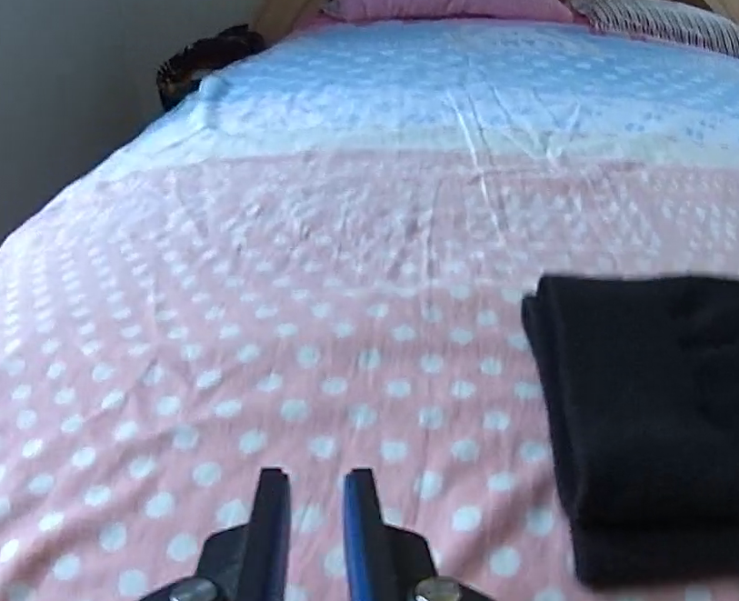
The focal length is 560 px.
**please estimate depth for the surface at [169, 70]
Reply in plain English.**
141.0 cm from the camera.

**Which of the surface at [665, 346] or the bed @ [165, 361] is the shorter distance from the camera? Reply in plain English.**
The surface at [665, 346] is nearer.

**how far away is the bed @ [165, 361] from the surface at [665, 346]
Reply in plain English.**
19.1 cm or so.

**how far behind the surface at [504, 454], depth-wise, is the surface at [177, 33]? Reply in plain English.**
160.0 cm, approximately.

**In this photo, does the surface at [353, 367] lie less than 50 cm from the point the shot was taken from?**
yes

**What's the range from the camera to the surface at [676, 445]? Reply in plain English.**
Somewhere near 14.0 cm.

